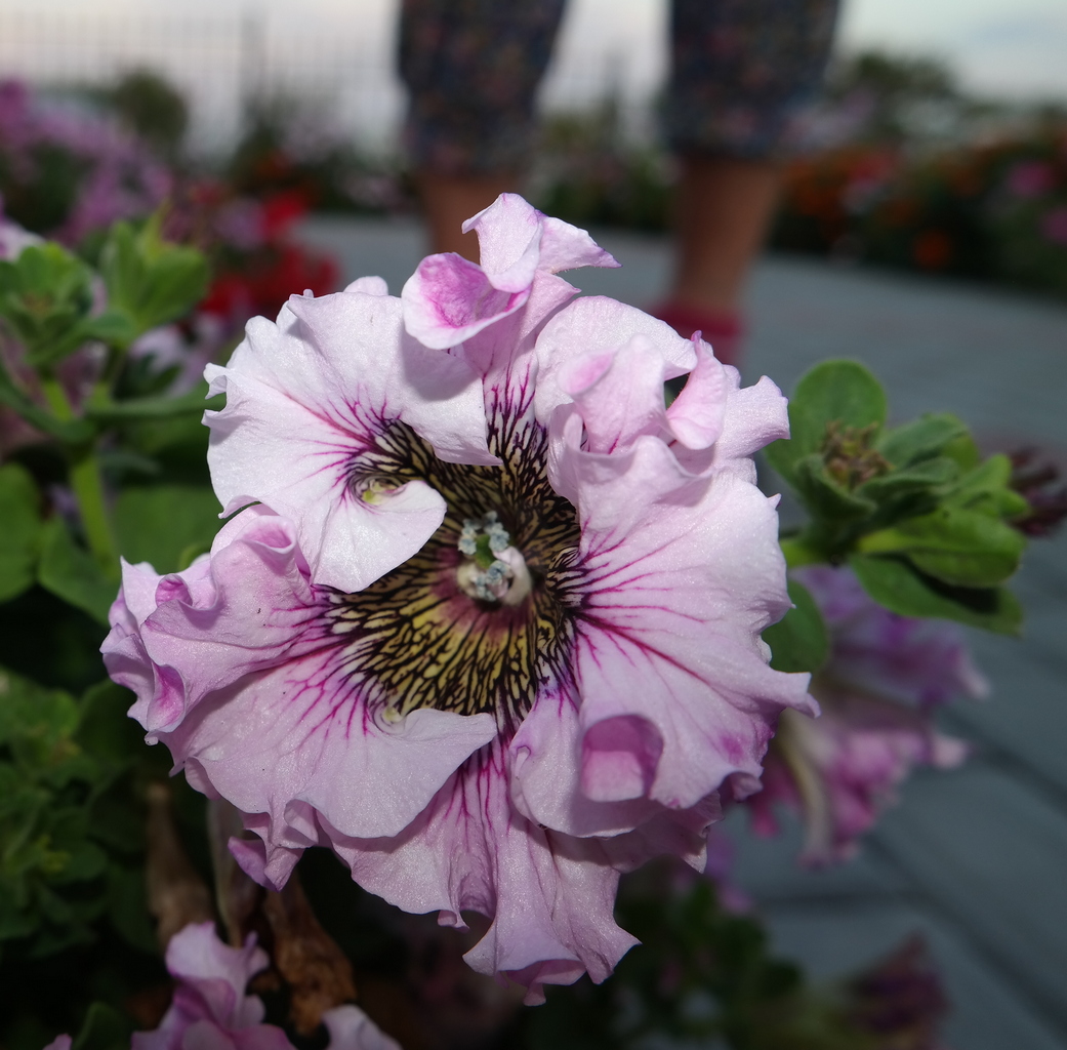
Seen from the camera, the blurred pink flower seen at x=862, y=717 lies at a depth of 13.7 in.
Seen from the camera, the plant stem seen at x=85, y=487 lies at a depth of 12.1 in.
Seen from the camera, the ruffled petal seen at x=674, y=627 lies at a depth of 8.5 in.
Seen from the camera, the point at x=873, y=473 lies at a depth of 10.2 in.
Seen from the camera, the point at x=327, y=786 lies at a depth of 8.7 in.
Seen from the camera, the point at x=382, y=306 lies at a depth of 8.9 in.
